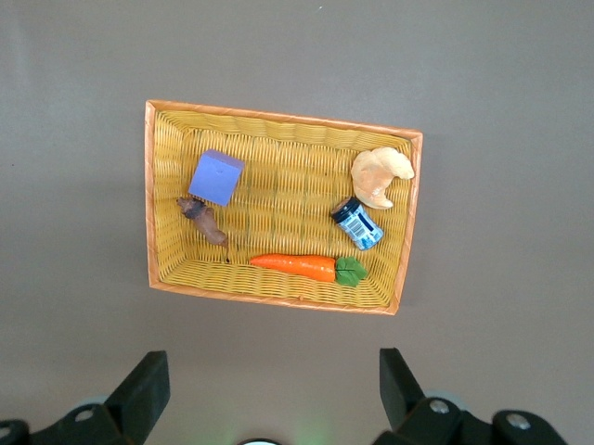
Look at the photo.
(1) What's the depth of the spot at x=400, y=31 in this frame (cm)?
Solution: The spot at x=400, y=31 sits about 53.3 cm away.
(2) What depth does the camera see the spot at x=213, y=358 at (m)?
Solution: About 0.651 m.
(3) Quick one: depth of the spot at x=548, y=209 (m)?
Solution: That's 0.586 m.
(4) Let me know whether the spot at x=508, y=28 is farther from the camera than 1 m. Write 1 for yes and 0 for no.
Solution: 0
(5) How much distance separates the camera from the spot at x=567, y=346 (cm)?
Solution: The depth is 63.7 cm.
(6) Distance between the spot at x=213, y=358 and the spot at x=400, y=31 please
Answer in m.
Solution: About 0.625 m.
